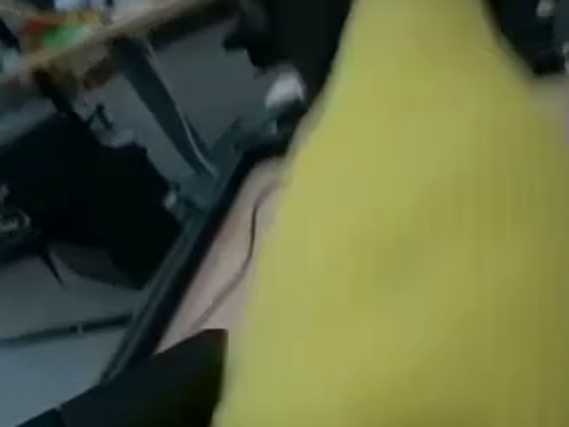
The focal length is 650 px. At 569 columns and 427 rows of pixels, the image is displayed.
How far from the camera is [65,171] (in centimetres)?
236.6

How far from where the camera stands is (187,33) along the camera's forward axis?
2.79m

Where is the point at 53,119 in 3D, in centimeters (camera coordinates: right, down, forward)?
(-75.6, -30.8, 231.0)

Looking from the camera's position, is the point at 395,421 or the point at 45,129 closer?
the point at 395,421

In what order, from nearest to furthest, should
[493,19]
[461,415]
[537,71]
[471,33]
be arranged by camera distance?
[461,415], [471,33], [493,19], [537,71]

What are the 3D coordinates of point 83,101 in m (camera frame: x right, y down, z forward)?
(-0.727, -0.408, 2.547)

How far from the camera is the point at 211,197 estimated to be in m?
0.60

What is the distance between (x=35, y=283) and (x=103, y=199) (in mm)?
780

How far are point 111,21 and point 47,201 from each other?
683 millimetres

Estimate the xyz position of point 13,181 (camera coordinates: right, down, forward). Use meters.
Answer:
(-0.929, -0.106, 2.418)

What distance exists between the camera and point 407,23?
0.10 meters

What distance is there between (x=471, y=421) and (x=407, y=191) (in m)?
0.03

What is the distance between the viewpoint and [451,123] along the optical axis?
0.245 feet

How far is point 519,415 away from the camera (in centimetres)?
5.7

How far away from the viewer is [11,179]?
2.41 metres

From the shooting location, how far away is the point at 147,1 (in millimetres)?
2213

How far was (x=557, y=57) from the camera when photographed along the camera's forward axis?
47.9 cm

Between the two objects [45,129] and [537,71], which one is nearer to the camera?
[537,71]

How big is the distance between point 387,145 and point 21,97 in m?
2.65

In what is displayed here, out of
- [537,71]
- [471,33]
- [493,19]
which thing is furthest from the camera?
[537,71]

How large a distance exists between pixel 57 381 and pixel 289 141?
189.8 cm

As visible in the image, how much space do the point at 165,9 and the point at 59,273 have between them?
1.29 m
